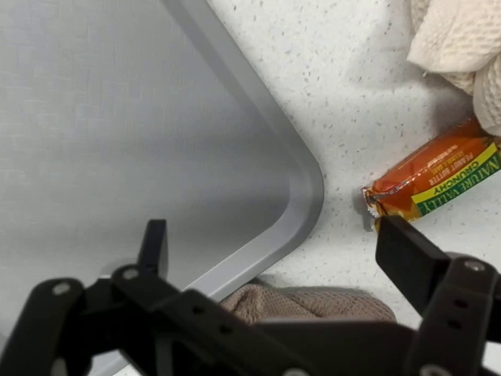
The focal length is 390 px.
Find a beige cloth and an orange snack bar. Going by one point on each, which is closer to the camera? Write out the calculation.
Beige cloth: pixel (469, 32), depth: about 20.2 cm
Orange snack bar: pixel (442, 172), depth: about 28.3 cm
Comparison: 20.2 < 28.3
Answer: beige cloth
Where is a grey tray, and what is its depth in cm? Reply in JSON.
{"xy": [66, 134], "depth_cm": 26.4}
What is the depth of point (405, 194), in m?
0.29
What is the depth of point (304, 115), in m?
0.28
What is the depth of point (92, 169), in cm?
27.6
